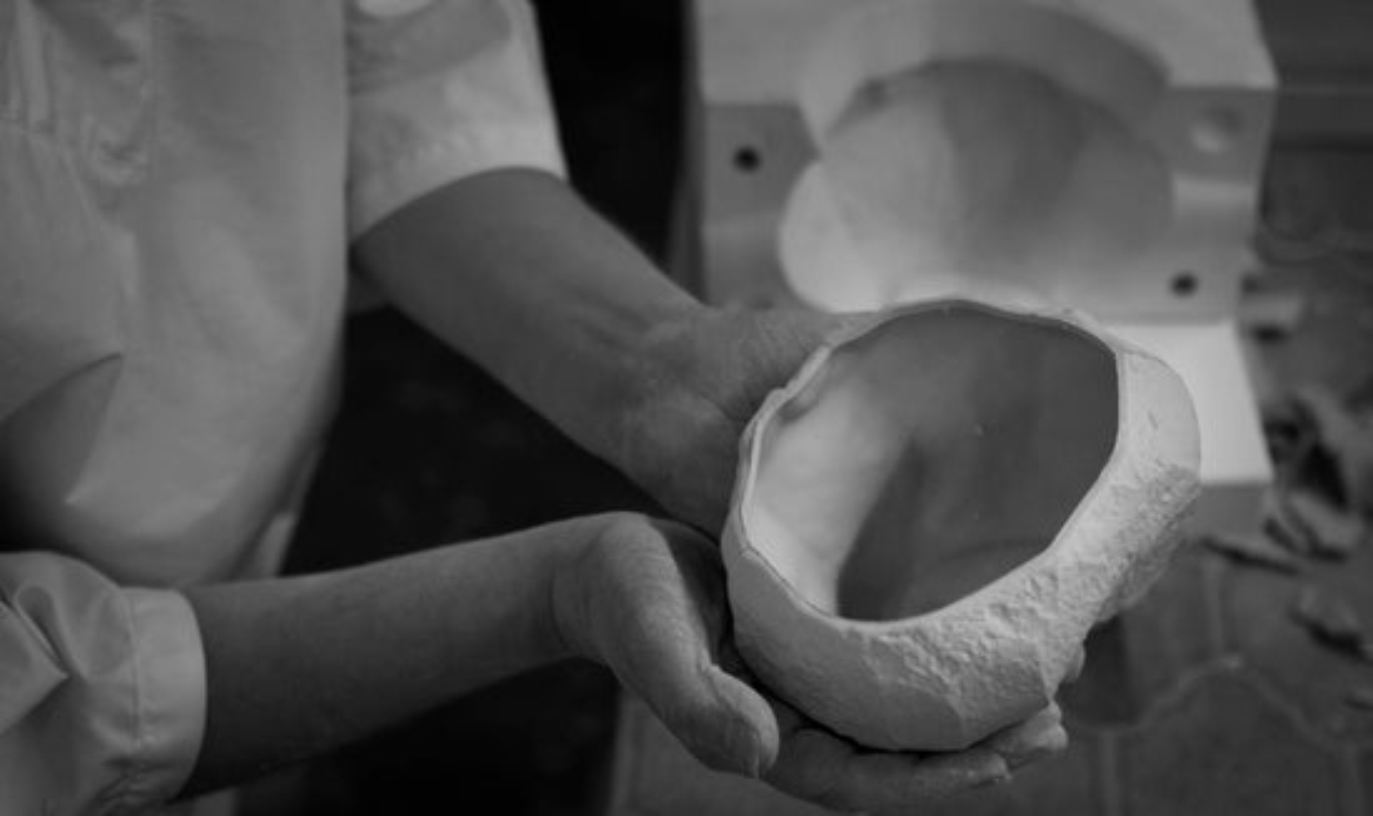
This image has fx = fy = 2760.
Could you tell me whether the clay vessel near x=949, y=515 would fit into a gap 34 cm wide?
yes
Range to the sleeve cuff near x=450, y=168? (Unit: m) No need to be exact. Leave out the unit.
1.15
